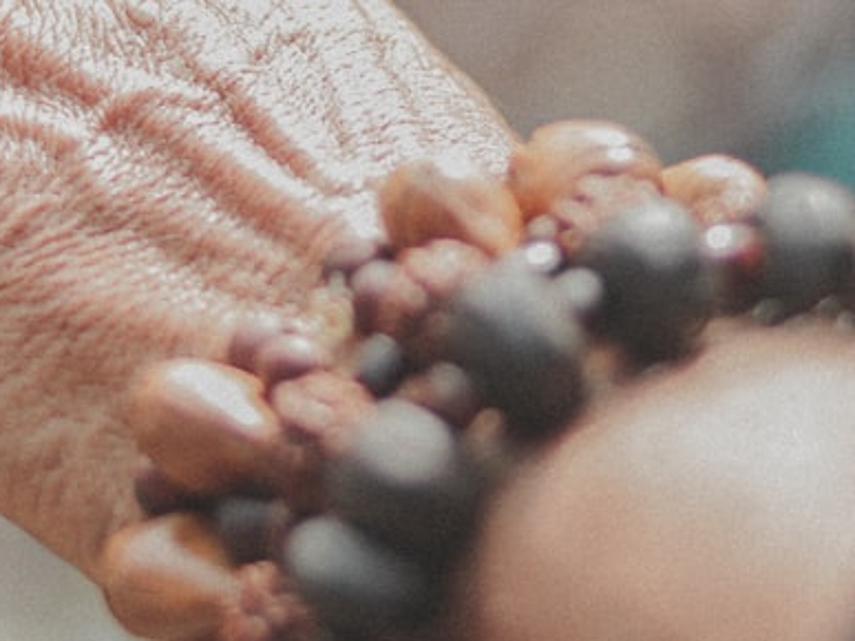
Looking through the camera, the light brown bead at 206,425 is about 37.9 centimetres away.
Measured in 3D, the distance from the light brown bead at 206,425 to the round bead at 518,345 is 3.8 centimetres.
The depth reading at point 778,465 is 34.7 centimetres.
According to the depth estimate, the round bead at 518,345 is 36.5 centimetres from the camera.
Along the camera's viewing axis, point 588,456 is 36.3 centimetres out.
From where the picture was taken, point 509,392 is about 36.6 centimetres away.
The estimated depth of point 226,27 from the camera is 44.0 centimetres.
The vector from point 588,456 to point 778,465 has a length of 2.4 centimetres.
